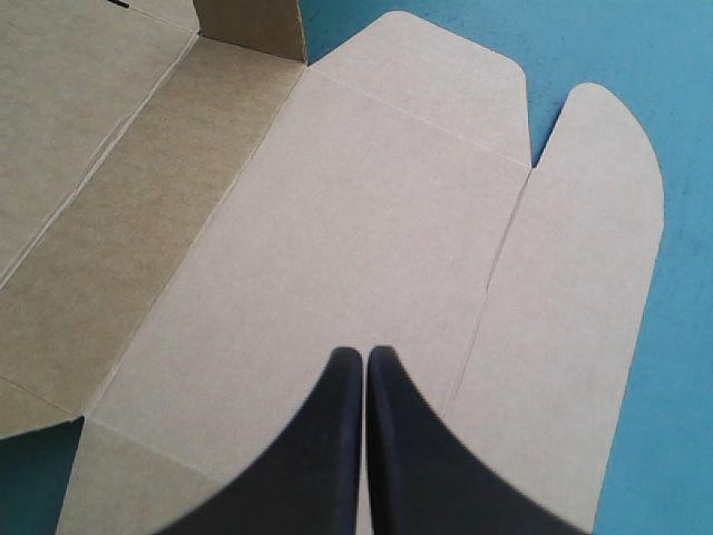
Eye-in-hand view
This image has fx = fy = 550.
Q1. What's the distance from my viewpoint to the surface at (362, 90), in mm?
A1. 426 millimeters, roughly.

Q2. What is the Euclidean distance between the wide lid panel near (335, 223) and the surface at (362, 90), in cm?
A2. Looks like 11.6 centimeters.

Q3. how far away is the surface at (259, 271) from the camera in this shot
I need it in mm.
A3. I'd say 358 millimeters.

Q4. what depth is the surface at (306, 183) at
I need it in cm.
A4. Depth: 38.8 centimeters.

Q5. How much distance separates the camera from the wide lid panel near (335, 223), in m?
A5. I'd say 0.378 meters.

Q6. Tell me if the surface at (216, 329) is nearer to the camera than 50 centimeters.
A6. yes

